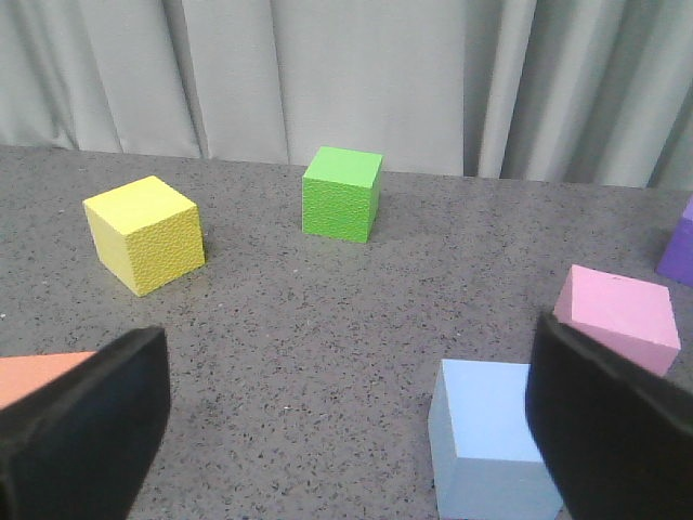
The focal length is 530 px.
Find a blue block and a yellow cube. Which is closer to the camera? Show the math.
Blue block: pixel (492, 476), depth ≈ 26.2 cm
Yellow cube: pixel (145, 226), depth ≈ 38.6 cm
Compare the depths: 26.2 < 38.6
Closer: blue block
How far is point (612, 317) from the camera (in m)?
0.334
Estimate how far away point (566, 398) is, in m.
0.088
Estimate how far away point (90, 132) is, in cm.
58.4
